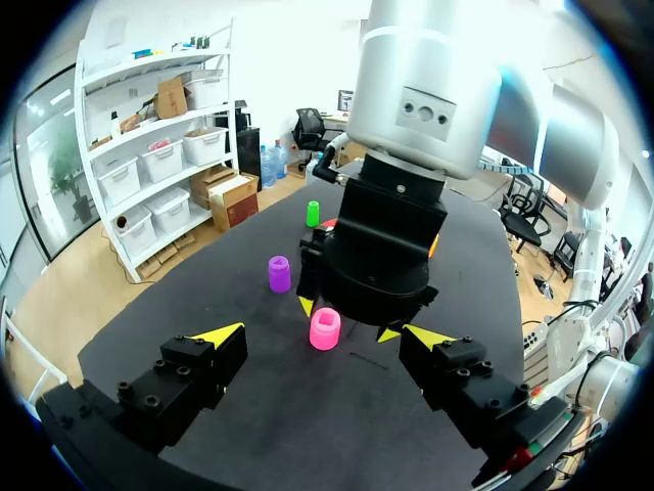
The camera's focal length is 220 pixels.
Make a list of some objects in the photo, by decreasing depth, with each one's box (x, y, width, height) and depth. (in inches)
- black office chair: [292, 108, 37, 63]; 98.8 in
- white storage shelf: [130, 200, 82, 67]; 62.2 in
- cardboard box: [191, 165, 44, 45]; 60.5 in
- cardboard box: [173, 232, 22, 19]; 59.6 in
- cardboard box: [209, 173, 50, 59]; 59.4 in
- cardboard box: [155, 243, 23, 21]; 54.5 in
- white plastic bin: [183, 128, 45, 38]; 51.5 in
- white plastic bin: [146, 187, 45, 46]; 51.1 in
- white plastic bin: [140, 140, 43, 42]; 42.3 in
- purple plastic cylinder: [268, 256, 23, 38]; 12.5 in
- pink plastic cylinder: [310, 308, 31, 43]; 10.3 in

